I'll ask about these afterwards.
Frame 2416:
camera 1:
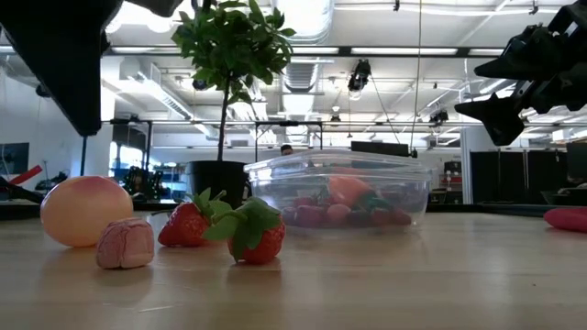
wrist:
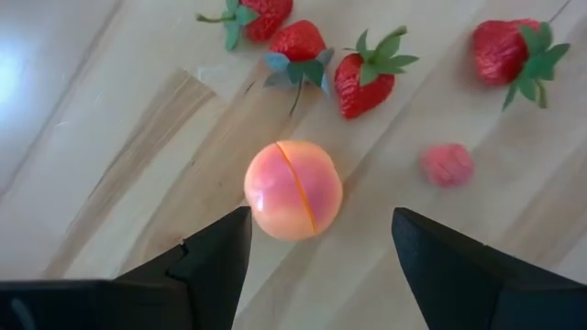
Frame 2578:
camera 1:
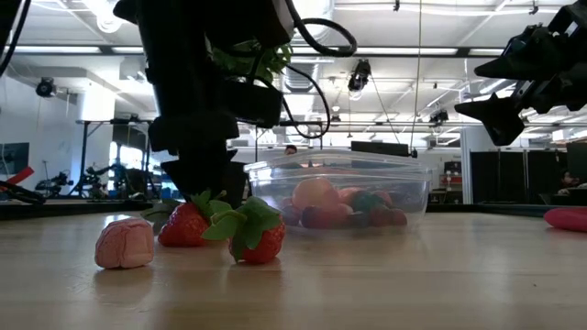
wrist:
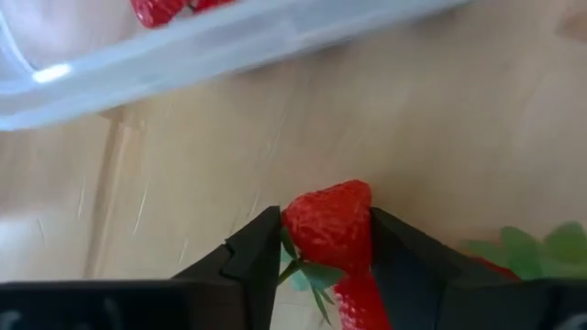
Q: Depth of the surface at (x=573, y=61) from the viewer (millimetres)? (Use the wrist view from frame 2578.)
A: 104 mm
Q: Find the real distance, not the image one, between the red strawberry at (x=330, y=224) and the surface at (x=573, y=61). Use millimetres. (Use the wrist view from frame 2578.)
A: 105 mm
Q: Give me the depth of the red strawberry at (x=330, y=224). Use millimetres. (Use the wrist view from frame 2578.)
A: 91 mm
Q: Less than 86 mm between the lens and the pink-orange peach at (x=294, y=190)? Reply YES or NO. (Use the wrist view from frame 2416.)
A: NO
